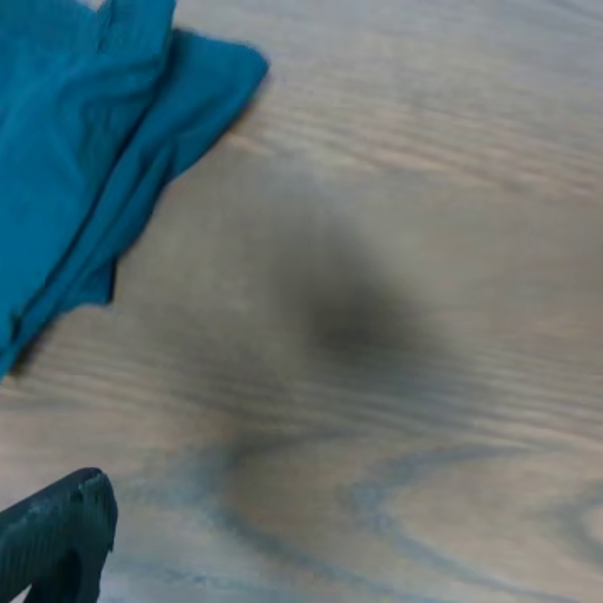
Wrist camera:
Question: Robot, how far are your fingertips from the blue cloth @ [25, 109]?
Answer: around 29.8 centimetres

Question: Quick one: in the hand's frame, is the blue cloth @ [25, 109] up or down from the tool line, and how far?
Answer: up: 3.8 centimetres

